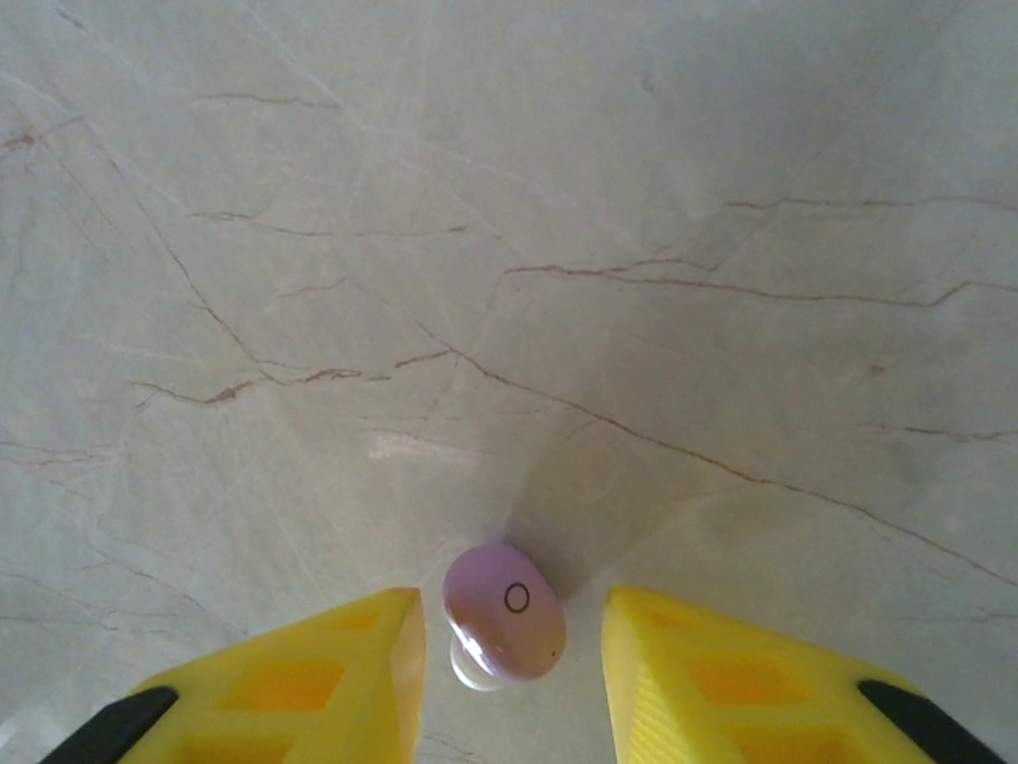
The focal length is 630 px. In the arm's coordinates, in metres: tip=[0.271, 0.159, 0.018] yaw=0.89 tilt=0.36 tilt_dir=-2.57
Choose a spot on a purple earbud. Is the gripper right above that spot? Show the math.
Purple earbud: pixel (503, 632)
Going straight down, the gripper lands at: (511, 620)
Gap right in the image ≈ -0.002 m
Gap up in the image ≈ -0.001 m
Image right, in the arm's axes = (cos(yaw), sin(yaw)) = (cos(0.89), sin(0.89)) = (0.629, 0.777)
Image up, in the arm's axes = (-sin(yaw), cos(yaw)) = (-0.777, 0.629)
Move = gap right × image right + gap up × image up = -0.002 × (0.629, 0.777) + (-0.001) × (-0.777, 0.629) = (0.000, -0.002) m
New position = tip + move = (0.271, 0.159) + (0.000, -0.002) = (0.271, 0.157) m
Length of the move = √(0.000² + (-0.002)²) = 0.002 m
Lined up (within 0.02 m)? 0.002 < 0.02, so yes
